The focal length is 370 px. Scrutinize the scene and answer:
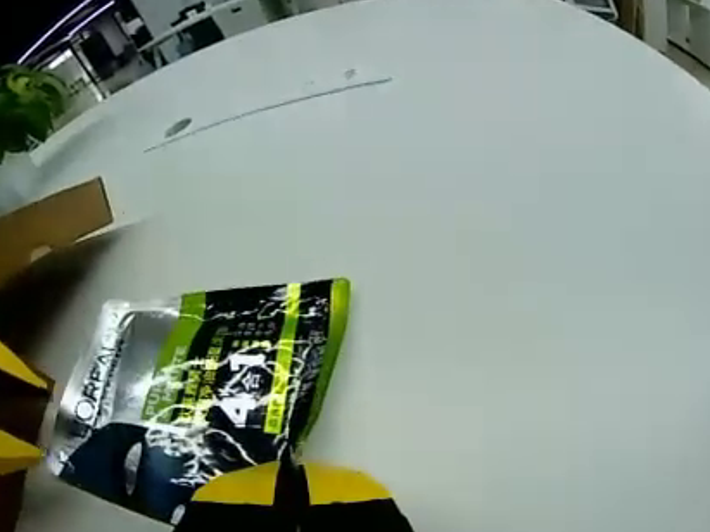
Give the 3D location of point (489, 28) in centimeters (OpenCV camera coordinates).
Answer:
(19.9, -32.6, 39.9)

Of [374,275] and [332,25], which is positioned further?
[332,25]

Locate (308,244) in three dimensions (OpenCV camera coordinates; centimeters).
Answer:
(-2.5, -1.2, 19.5)

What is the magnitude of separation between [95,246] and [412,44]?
41.5cm

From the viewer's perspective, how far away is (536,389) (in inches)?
4.77

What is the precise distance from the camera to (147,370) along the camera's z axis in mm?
159

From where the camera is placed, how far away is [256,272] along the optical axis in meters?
0.190

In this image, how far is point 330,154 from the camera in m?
0.250

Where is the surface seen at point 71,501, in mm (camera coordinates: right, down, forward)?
(-142, 121, 115)

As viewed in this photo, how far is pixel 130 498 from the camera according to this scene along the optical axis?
115 mm

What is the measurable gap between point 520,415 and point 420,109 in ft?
0.759

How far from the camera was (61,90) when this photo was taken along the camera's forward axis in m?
0.521

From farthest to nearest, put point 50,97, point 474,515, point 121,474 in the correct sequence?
1. point 50,97
2. point 121,474
3. point 474,515

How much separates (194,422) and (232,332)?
0.047m

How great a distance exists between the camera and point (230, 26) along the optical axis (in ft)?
7.937

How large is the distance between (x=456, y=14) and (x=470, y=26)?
0.090 metres

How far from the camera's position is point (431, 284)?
162 mm

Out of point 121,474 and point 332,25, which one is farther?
point 332,25

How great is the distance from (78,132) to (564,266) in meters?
0.986

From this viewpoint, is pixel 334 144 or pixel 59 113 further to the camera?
pixel 59 113

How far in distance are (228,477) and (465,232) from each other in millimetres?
150

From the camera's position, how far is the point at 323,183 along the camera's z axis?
0.749 feet

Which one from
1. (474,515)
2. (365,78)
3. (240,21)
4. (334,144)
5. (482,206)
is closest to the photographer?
(474,515)
